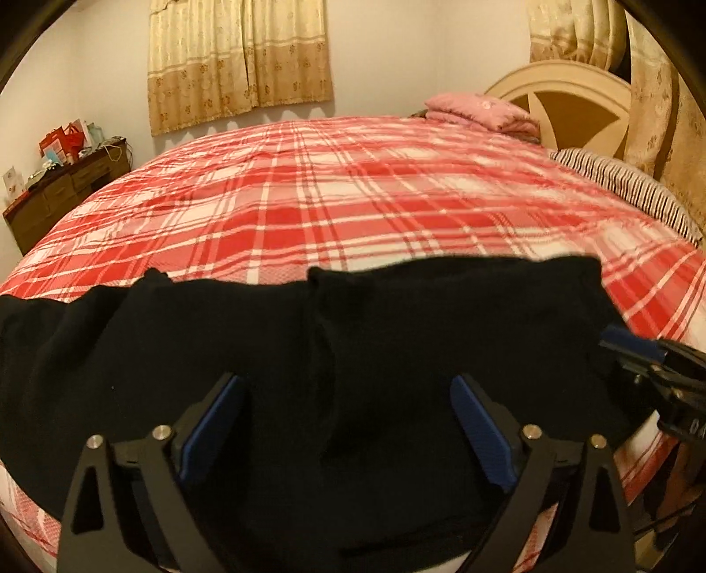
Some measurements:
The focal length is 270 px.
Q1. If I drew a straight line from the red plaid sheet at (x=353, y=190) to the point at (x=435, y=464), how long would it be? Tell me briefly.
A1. Close to 262 mm.

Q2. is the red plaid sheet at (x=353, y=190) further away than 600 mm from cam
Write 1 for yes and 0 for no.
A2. 0

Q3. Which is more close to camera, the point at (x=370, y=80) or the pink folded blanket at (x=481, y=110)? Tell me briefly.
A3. I'd say the pink folded blanket at (x=481, y=110).

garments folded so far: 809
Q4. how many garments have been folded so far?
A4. 809 garments have been folded so far.

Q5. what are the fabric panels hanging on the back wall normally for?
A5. covering a window

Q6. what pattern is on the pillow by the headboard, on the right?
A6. It has dark and light stripes.

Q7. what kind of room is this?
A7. a bedroom

